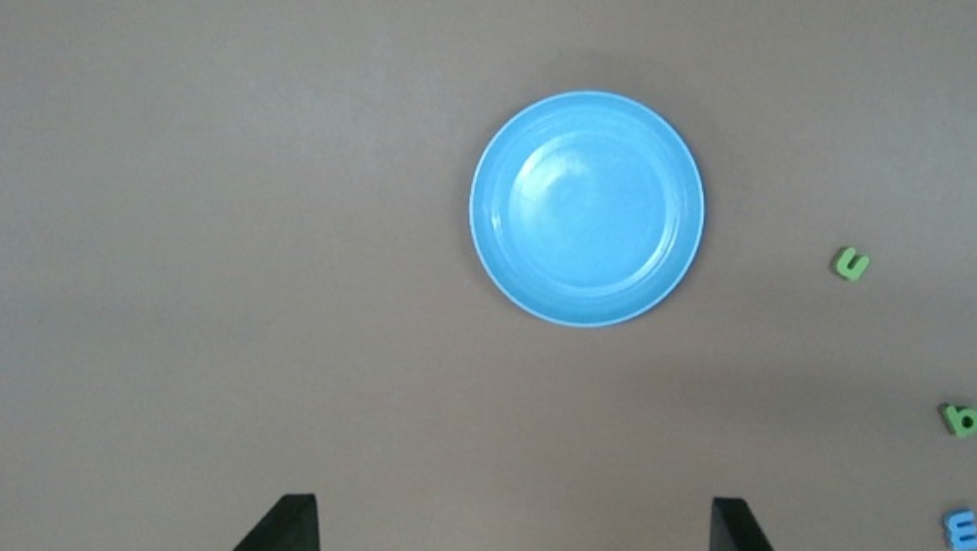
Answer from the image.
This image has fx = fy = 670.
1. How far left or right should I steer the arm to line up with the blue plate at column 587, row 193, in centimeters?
Right 3.7 cm.
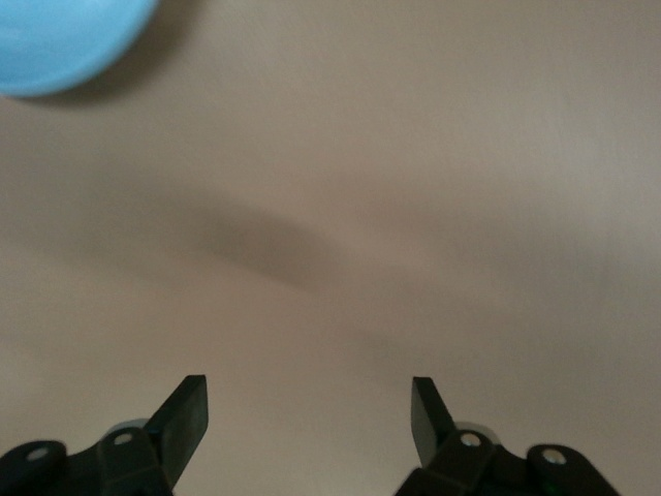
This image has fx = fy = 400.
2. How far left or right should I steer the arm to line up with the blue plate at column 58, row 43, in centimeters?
Left 12.8 cm.
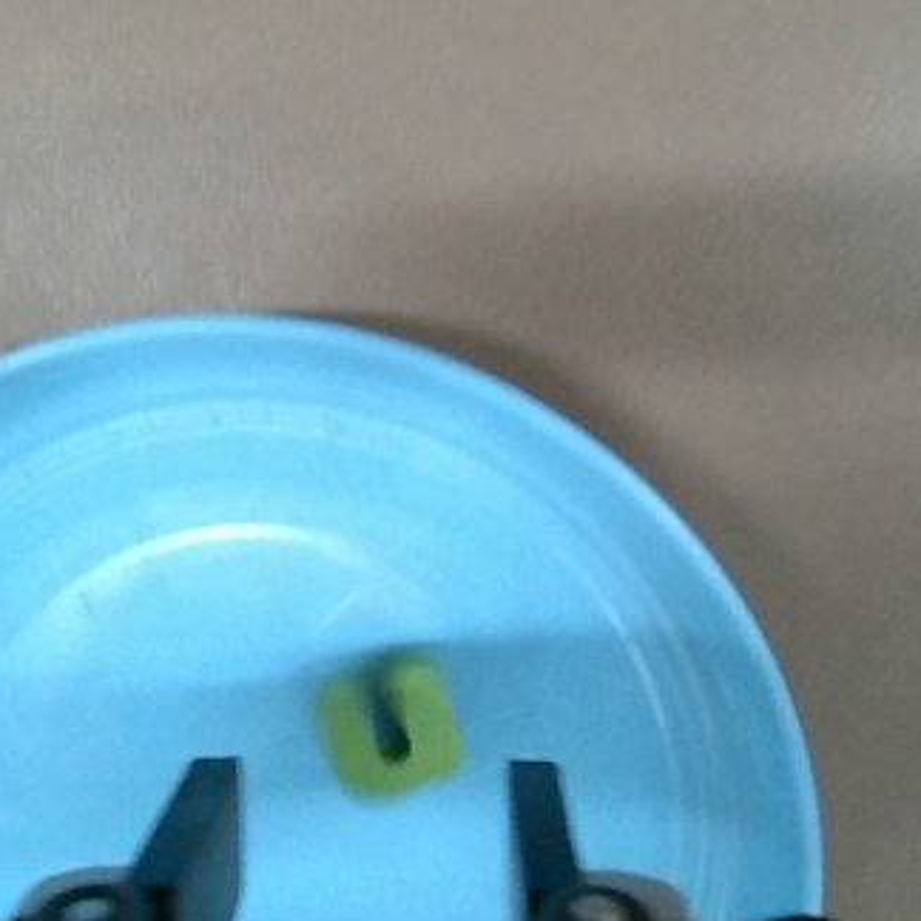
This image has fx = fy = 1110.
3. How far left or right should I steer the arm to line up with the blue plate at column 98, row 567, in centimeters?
Left 5.2 cm.
